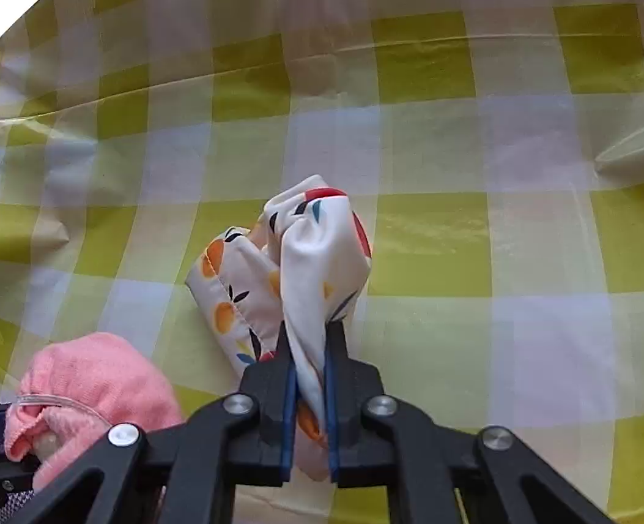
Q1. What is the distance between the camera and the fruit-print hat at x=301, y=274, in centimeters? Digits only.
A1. 10.5

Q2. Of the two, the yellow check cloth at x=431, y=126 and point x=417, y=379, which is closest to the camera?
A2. point x=417, y=379

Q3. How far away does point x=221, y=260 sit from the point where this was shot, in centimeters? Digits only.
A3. 15.8

